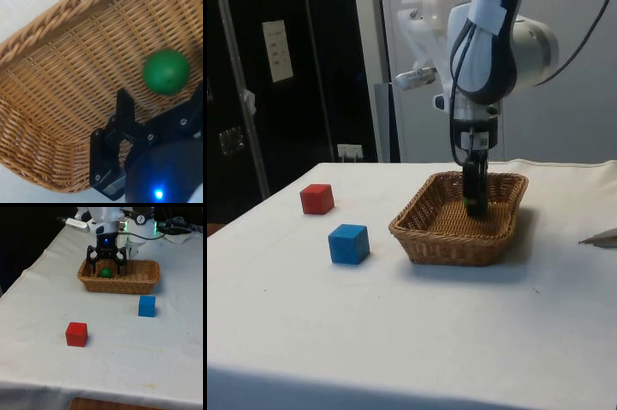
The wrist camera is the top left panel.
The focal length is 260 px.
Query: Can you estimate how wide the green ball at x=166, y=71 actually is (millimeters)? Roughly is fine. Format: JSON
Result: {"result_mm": 44}
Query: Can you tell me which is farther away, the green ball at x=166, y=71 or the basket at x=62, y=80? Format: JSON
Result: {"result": "basket"}
